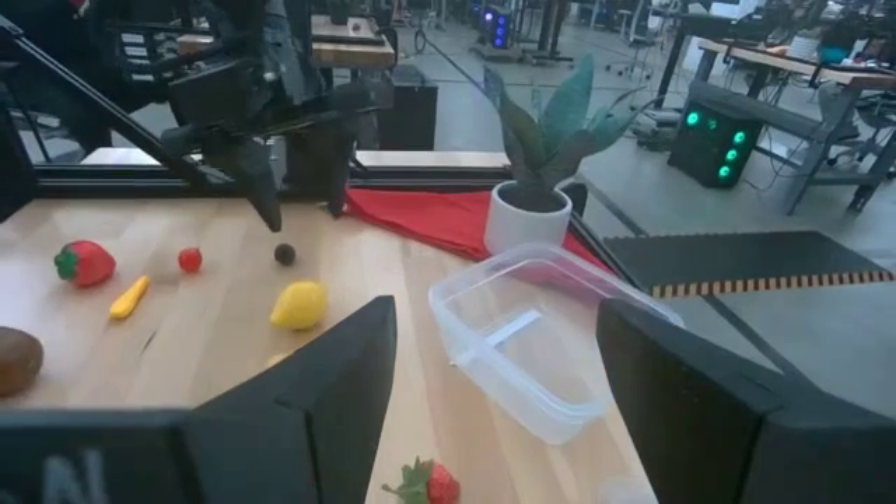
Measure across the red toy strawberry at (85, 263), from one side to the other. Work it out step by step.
Actual span ~ 4.5 cm
Opposite edges: (85, 241), (85, 286)
Span in the image = 286 - 241 = 45 px
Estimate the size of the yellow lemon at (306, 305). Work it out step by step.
Actual span ~ 4.5 cm
Opposite edges: (275, 305), (325, 305)
Span in the image = 325 - 275 = 50 px
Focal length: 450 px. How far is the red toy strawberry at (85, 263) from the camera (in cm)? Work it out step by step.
Depth = focal length * actual span / span in the image = 450 * 4.5 / 45 = 45.0 cm
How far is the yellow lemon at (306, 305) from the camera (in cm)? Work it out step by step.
Depth = focal length * actual span / span in the image = 450 * 4.5 / 50 = 40.5 cm
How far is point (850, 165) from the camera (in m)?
3.118
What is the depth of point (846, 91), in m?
2.580
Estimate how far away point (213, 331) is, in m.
0.422
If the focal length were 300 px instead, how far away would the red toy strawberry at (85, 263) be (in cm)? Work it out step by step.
Depth = focal length * actual span / span in the image = 300 * 4.5 / 45 = 30.0 cm
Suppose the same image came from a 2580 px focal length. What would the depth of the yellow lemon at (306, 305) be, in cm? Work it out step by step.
Depth = focal length * actual span / span in the image = 2580 * 4.5 / 50 = 232.2 cm
